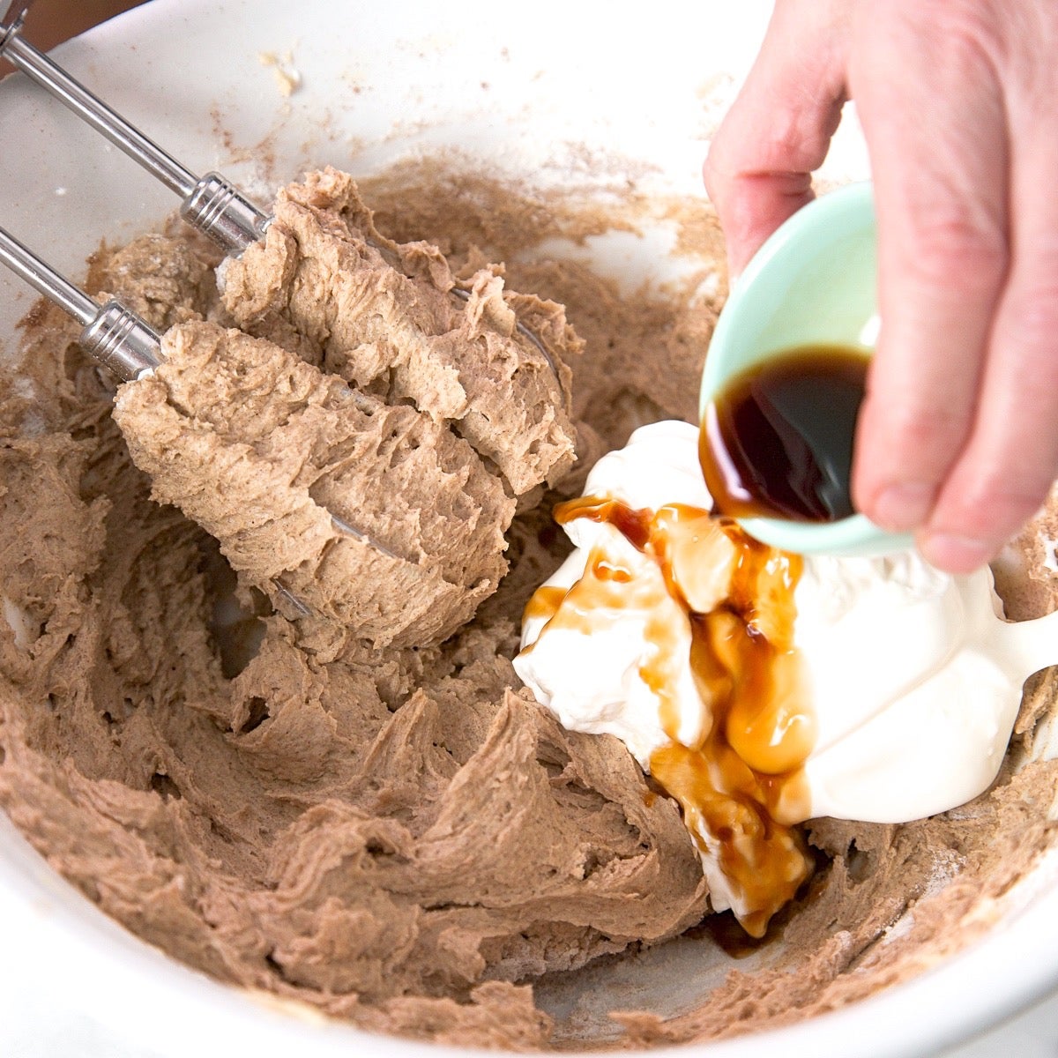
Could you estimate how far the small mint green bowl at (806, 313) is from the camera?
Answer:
0.277 m
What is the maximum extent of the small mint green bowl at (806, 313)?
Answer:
0.062 m
